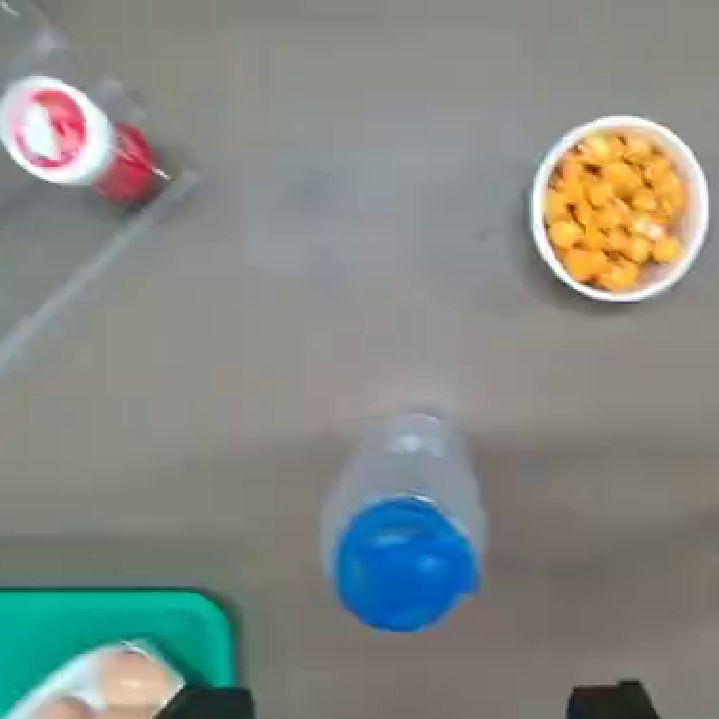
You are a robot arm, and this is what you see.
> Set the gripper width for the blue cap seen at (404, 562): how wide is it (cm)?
6.1
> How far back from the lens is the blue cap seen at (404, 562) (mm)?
332
